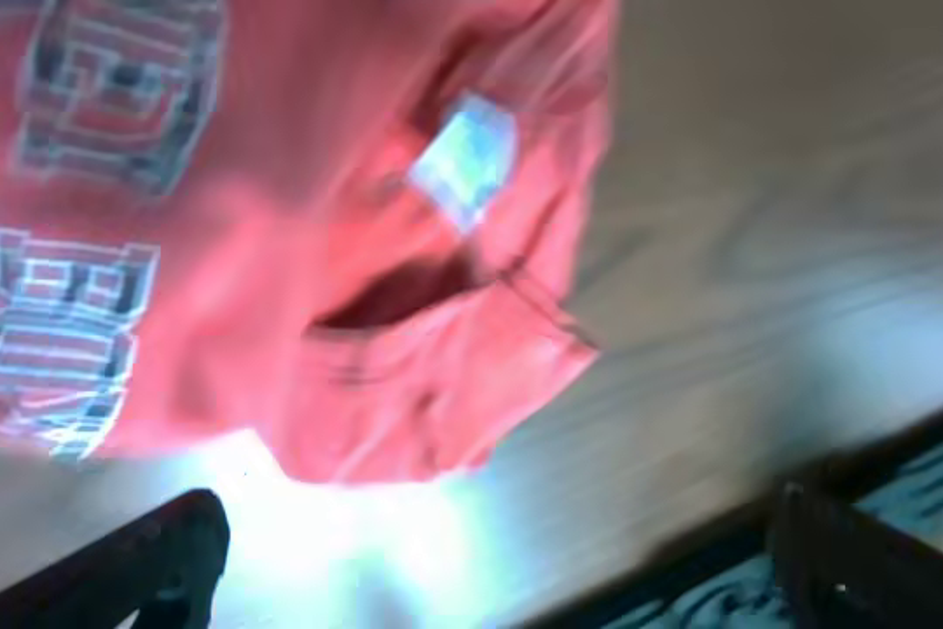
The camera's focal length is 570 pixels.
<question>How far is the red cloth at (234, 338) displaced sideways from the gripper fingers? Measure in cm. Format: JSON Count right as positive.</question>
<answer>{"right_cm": -8}</answer>
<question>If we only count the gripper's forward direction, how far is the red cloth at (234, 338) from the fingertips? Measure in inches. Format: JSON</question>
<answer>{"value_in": 3}</answer>
